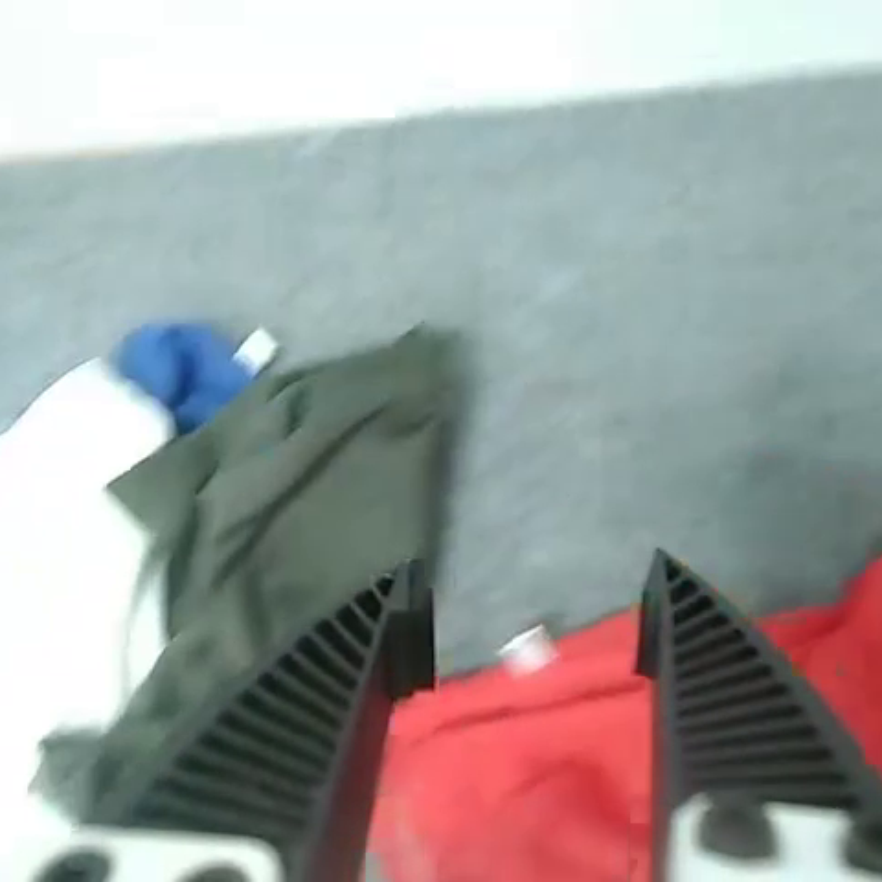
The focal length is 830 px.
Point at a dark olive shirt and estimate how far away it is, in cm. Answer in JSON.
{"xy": [293, 497], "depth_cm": 34.1}
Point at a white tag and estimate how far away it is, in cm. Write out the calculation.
Location: (526, 649)
Edges: (503, 664), (551, 640)
Apparent size = √((551 - 503)² + (664 - 640)²) = 54 px
Real size ≈ 2.2 cm
Distance = focal length × real size / apparent size = 830 × 2.2 / 54 = 33.8 cm
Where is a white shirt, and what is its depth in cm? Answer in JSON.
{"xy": [26, 552], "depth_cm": 34.8}
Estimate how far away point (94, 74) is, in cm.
43.9
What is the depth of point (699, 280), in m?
0.39
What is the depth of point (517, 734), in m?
0.31
